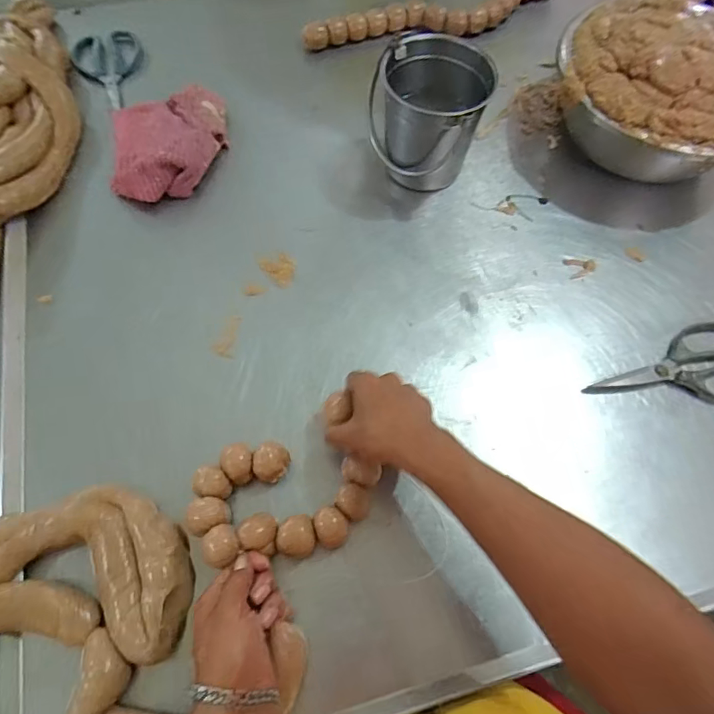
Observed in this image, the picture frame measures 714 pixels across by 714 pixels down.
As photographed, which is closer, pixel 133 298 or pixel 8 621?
pixel 8 621

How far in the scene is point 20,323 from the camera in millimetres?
554

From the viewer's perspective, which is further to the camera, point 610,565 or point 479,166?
point 479,166

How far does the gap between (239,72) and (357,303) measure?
447mm

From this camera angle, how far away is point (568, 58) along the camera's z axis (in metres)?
0.612

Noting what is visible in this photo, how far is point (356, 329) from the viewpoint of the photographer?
0.572 meters

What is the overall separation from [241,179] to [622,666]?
627 millimetres

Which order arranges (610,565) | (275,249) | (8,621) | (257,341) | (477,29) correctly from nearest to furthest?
(610,565) < (8,621) < (257,341) < (275,249) < (477,29)

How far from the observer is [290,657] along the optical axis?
403 mm

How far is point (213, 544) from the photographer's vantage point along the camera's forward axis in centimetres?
43.4

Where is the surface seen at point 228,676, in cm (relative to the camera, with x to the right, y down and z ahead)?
(-9.0, 22.3, 34.5)

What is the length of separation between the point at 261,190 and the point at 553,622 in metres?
0.565

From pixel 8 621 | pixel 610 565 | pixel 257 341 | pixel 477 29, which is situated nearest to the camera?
pixel 610 565

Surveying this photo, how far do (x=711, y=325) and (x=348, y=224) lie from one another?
0.447 m

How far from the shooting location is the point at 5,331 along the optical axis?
0.546 meters

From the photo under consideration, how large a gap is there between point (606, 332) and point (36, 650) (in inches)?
25.67

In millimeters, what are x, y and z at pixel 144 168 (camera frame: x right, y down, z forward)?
(-261, -232, 610)

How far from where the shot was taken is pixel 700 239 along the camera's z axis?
632 mm

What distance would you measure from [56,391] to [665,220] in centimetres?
81.0

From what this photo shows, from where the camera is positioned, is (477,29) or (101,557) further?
(477,29)

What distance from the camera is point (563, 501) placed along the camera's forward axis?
0.512 metres

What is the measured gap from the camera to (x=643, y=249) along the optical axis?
0.629 meters

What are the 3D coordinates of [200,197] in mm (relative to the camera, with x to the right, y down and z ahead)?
(-202, -207, 642)
